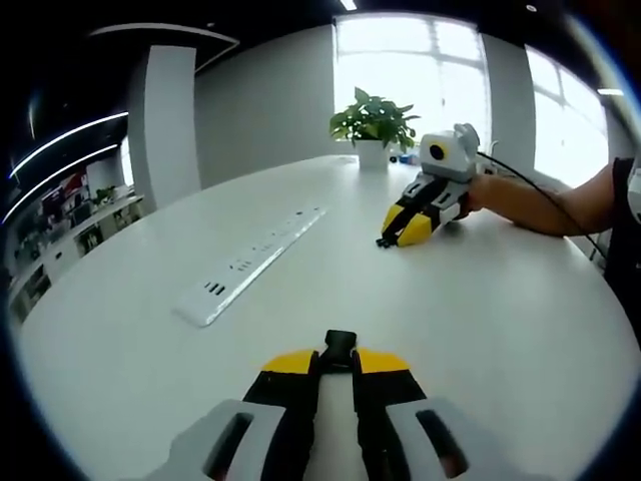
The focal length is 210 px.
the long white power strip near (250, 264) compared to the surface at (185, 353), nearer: The surface at (185, 353)
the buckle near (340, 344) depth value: 0.113 metres
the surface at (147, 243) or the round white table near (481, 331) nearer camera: The round white table near (481, 331)
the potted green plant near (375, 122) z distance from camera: 0.674 metres
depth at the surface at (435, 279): 0.185 metres
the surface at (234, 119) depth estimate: 2.230 metres
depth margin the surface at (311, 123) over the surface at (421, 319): 1.917 metres
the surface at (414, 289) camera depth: 0.175 metres
